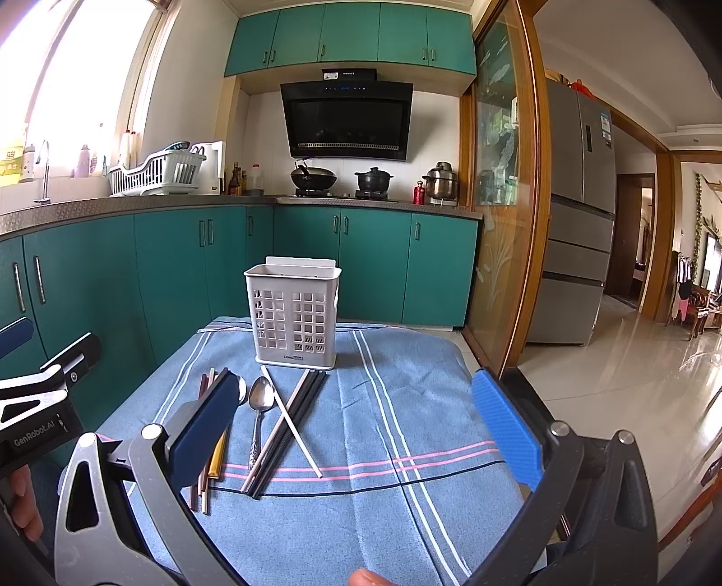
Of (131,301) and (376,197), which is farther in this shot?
(376,197)

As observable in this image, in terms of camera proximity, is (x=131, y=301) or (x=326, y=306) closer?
(x=326, y=306)

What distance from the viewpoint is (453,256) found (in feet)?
5.39

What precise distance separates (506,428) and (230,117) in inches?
86.77

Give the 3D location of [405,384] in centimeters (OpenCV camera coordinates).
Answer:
(7.6, 14.2, 41.3)

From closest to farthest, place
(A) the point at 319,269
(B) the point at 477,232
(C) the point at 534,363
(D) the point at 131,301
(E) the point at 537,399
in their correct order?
(A) the point at 319,269, (D) the point at 131,301, (E) the point at 537,399, (C) the point at 534,363, (B) the point at 477,232

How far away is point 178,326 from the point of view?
82.5cm

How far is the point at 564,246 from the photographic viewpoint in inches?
54.48

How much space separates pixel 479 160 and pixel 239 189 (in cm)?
166.6

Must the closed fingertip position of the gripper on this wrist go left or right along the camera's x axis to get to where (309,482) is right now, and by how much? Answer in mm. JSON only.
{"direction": "left", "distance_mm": 50}

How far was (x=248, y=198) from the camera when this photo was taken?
126.6cm

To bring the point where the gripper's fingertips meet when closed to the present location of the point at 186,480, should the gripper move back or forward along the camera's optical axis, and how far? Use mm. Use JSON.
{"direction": "back", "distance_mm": 72}

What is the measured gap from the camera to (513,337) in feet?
3.63

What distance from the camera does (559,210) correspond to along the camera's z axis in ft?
4.35

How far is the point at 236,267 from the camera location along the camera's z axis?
1.24 metres

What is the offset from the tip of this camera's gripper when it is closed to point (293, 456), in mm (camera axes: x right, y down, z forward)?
(-72, 147, 139)

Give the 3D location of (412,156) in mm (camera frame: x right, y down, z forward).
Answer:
(432, -1061, 1949)

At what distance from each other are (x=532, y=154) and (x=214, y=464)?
1.37 meters

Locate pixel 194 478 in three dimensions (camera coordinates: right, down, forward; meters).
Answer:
(-0.051, 0.059, 0.062)

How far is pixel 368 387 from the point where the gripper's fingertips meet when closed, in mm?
295

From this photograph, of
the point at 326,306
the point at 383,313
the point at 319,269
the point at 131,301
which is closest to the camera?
the point at 326,306

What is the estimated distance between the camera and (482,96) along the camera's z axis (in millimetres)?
1415

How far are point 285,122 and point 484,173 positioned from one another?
1.44 m

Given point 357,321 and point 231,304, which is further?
point 357,321

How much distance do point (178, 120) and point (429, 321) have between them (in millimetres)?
2056

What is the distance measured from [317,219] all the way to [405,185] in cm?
81.8

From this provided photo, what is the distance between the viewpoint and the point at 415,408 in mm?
360
